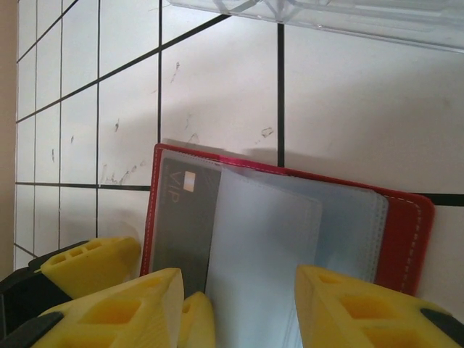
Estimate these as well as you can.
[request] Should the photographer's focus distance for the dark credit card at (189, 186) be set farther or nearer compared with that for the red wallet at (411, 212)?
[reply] farther
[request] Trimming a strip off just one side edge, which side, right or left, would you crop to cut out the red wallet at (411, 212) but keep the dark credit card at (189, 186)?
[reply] right
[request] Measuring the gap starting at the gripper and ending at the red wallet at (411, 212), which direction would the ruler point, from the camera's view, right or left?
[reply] right
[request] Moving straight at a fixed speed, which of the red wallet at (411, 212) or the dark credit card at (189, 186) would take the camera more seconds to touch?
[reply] the dark credit card
